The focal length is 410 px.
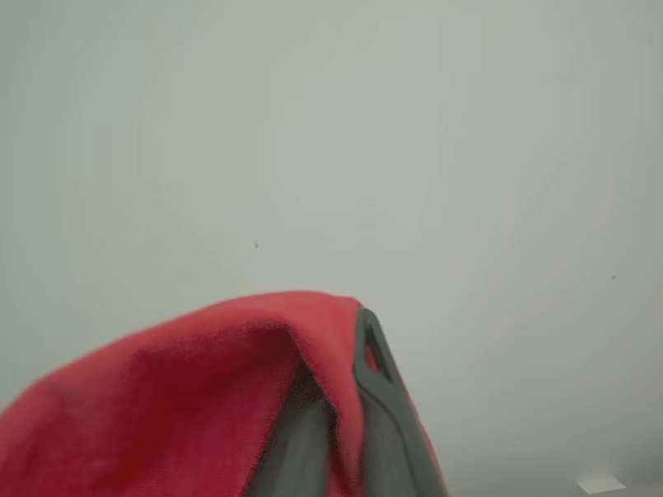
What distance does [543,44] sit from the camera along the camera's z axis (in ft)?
1.73

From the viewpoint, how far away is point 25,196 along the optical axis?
0.49 metres

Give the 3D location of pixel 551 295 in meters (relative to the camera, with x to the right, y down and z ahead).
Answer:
(0.323, 0.068, 0.568)

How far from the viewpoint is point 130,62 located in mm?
486

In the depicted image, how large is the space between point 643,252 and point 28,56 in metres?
0.84

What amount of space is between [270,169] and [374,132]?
13.7cm

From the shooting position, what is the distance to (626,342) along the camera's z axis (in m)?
0.59

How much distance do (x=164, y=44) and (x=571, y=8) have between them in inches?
19.91

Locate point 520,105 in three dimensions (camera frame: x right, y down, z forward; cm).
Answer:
(24.8, -18.7, 53.2)

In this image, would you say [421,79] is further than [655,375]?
No

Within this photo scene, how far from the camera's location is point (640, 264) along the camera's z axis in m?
0.58

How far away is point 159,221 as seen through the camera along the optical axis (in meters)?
0.51

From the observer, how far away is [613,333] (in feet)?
1.92

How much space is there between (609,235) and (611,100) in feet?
0.61

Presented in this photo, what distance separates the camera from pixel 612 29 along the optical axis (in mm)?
531

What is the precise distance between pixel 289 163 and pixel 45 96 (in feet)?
0.92

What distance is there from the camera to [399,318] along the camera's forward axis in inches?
21.67

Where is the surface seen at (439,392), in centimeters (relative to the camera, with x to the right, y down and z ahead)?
(16.0, 21.3, 57.1)

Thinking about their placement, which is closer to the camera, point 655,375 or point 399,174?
point 399,174

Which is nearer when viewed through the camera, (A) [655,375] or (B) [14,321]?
(B) [14,321]

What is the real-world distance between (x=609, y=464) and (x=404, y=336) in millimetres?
461
